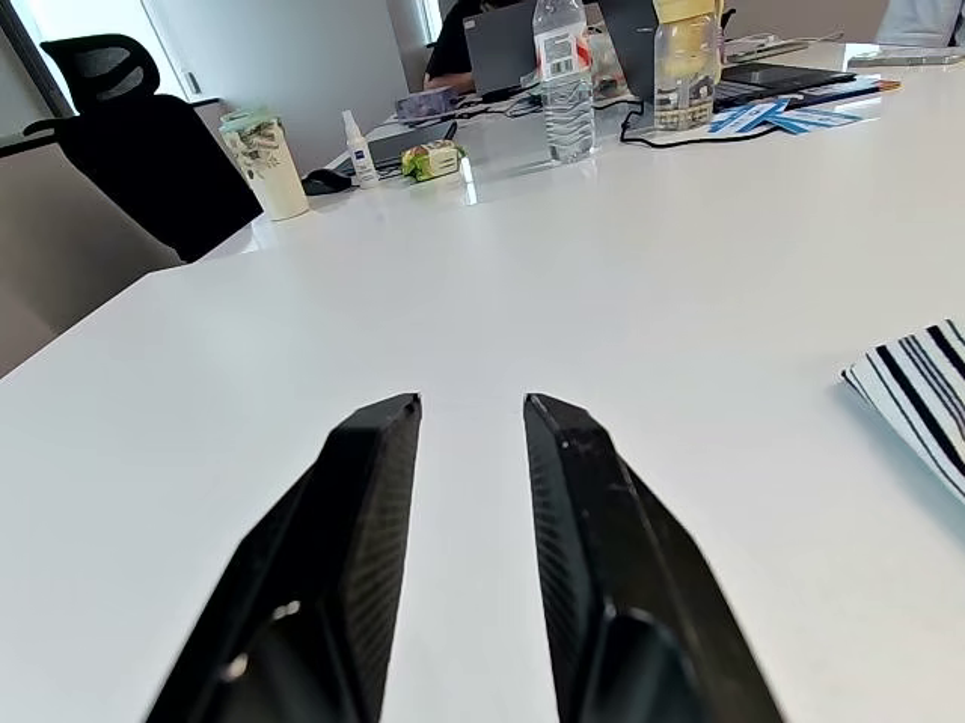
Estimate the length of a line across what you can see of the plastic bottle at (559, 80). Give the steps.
Physical size ≈ 6.4 cm
Opposite edges: (542, 82), (591, 77)
Apparent size = √((591 − 542)² + (82 − 77)²) = 49 px
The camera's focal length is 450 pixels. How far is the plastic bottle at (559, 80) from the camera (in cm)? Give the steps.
Distance = focal length × physical size ÷ apparent size = 450 × 6.4 ÷ 49 = 58.8 cm
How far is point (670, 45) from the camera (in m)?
0.620
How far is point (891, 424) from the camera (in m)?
0.190
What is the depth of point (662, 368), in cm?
25.9
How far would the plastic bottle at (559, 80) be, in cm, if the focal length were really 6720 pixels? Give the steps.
Distance = focal length × physical size ÷ apparent size = 6720 × 6.4 ÷ 49 = 877.7 cm
